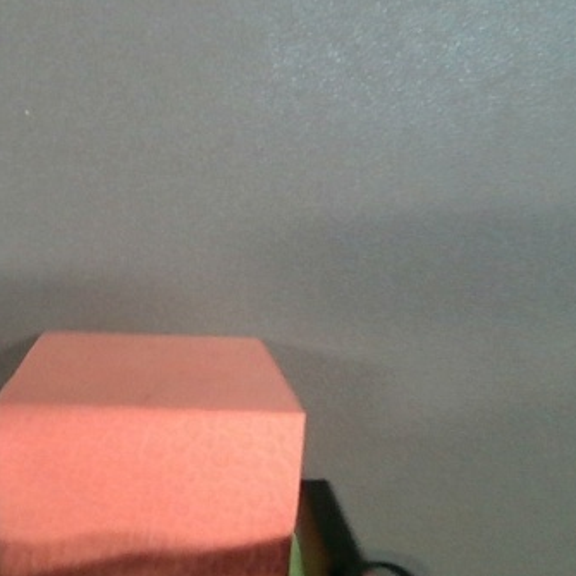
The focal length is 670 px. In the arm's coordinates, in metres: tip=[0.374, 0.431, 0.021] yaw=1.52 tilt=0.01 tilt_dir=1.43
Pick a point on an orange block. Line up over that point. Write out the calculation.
Orange block: at (145, 451)
Spot straight below the gripper: (149, 502)
Error right in the image: about 0.001 m
Error up in the image: about 0.027 m
Image right, in the arm's axes = (cos(yaw), sin(yaw)) = (cos(1.52), sin(1.52)) = (0.051, 0.999)
Image up, in the arm's axes = (-sin(yaw), cos(yaw)) = (-0.999, 0.051)
Move = error right * image right + error up * image up = 0.001 * (0.051, 0.999) + 0.027 * (-0.999, 0.051) = (-0.027, 0.002) m
Goal = tip + move = (0.374, 0.431) + (-0.027, 0.002) = (0.347, 0.433) m
Distance to move = sqrt((-0.027)^2 + 0.002^2) = 0.027 m
Lined up already (within 0.02 m)? 0.027 >= 0.02, so no
